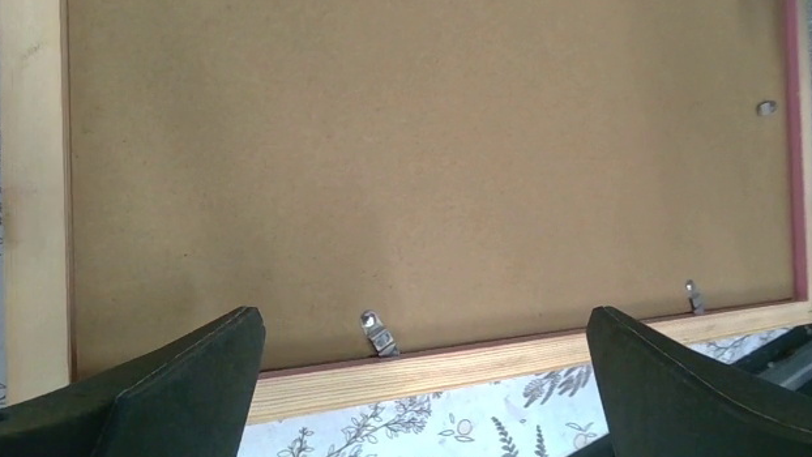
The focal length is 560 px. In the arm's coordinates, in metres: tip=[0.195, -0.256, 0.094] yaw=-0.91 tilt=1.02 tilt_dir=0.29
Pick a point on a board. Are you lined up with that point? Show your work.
Board: pixel (419, 122)
Going straight down, the gripper lands at: (319, 297)
Error right in the image: about 0.043 m
Error up in the image: about 0.077 m
Image right, in the arm's axes = (cos(yaw), sin(yaw)) = (cos(-0.91), sin(-0.91)) = (0.614, -0.790)
Image up, in the arm's axes = (-sin(yaw), cos(yaw)) = (0.790, 0.614)
Move = error right * image right + error up * image up = 0.043 * (0.614, -0.790) + 0.077 * (0.790, 0.614) = (0.087, 0.013) m
New position = tip + move = (0.195, -0.256) + (0.087, 0.013) = (0.282, -0.243) m
Distance to move = sqrt(0.087^2 + 0.013^2) = 0.088 m
Lined up (within 0.02 m)? 0.088 >= 0.02, so no
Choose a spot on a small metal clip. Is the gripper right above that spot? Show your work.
Small metal clip: pixel (377, 334)
Going straight down, the gripper lands at: (319, 297)
Error right in the image: about 0.025 m
Error up in the image: about -0.015 m
Image right, in the arm's axes = (cos(yaw), sin(yaw)) = (cos(-0.91), sin(-0.91)) = (0.614, -0.790)
Image up, in the arm's axes = (-sin(yaw), cos(yaw)) = (0.790, 0.614)
Move = error right * image right + error up * image up = 0.025 * (0.614, -0.790) + (-0.015) * (0.790, 0.614) = (0.004, -0.029) m
New position = tip + move = (0.195, -0.256) + (0.004, -0.029) = (0.199, -0.285) m
Distance to move = sqrt(0.004^2 + (-0.029)^2) = 0.029 m
Lined up (within 0.02 m)? 0.029 >= 0.02, so no
